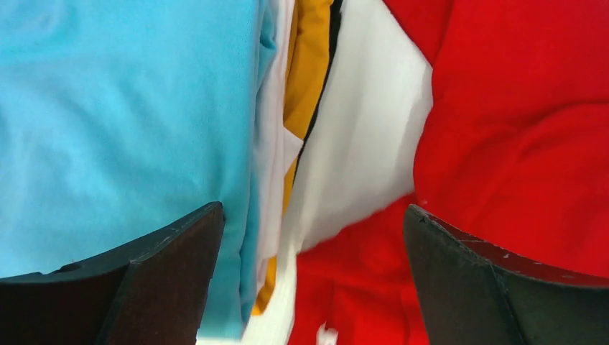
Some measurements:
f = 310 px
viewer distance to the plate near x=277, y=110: Can't see any plate.
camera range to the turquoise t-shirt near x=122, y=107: 14.8 centimetres.
